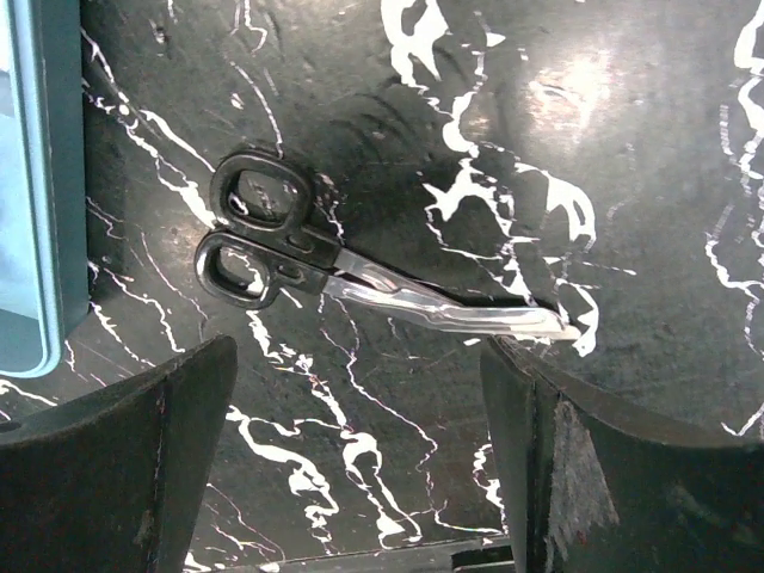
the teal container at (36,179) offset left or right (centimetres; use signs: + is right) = -9.0
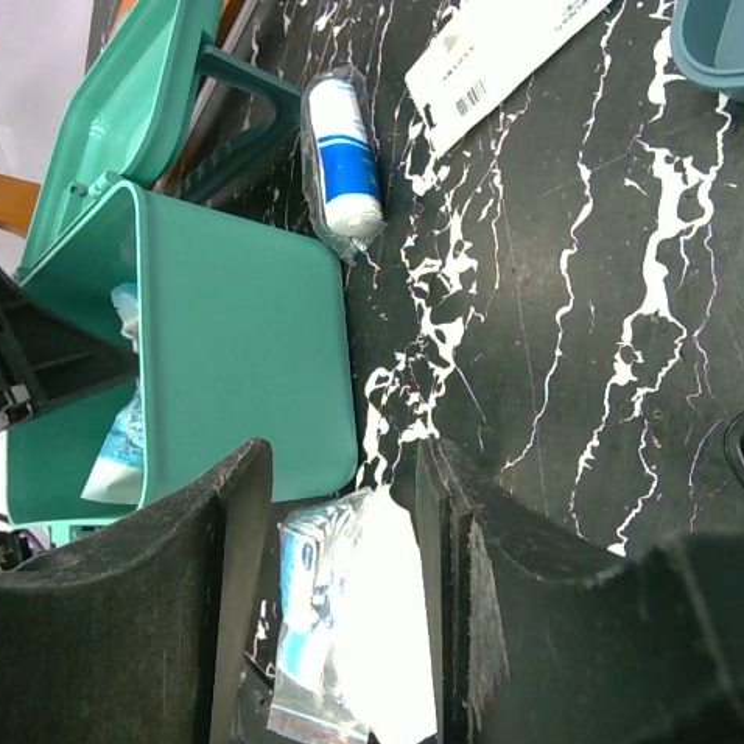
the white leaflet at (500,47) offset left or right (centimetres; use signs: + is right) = 6.9
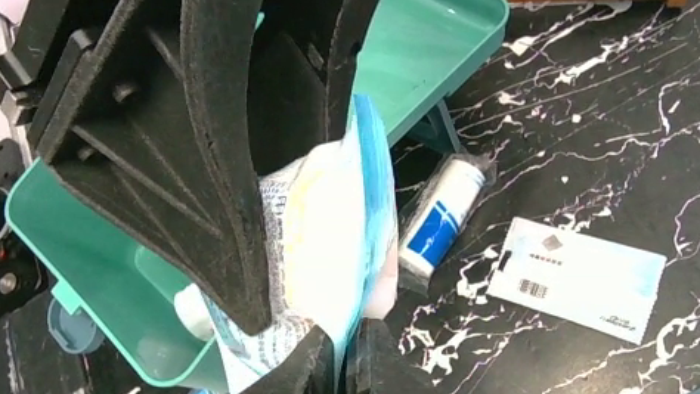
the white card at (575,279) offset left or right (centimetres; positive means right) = 14.1
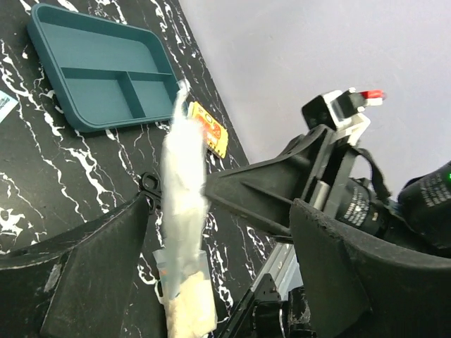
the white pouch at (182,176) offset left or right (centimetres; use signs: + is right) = -1.5
